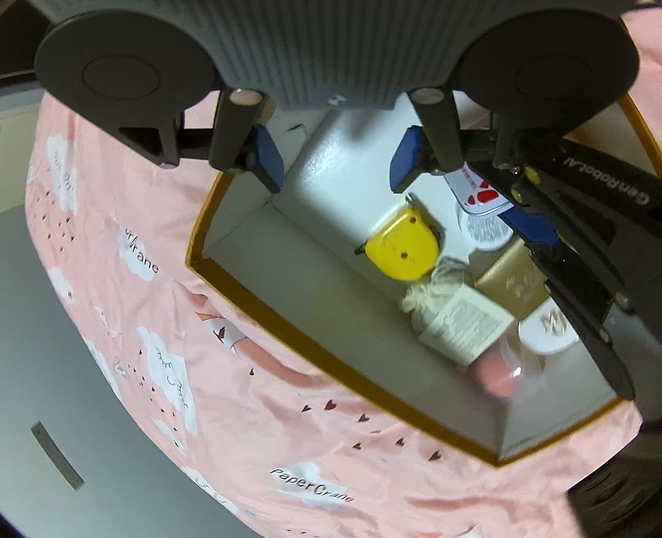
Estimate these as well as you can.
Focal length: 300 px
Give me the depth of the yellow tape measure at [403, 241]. 0.231 m
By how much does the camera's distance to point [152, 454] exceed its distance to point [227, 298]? 1.101 m
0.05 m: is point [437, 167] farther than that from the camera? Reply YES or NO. YES
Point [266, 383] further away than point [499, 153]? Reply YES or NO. YES
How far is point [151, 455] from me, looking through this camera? 1.267 m
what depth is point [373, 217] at 0.240 m
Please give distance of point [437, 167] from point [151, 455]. 1.953 m
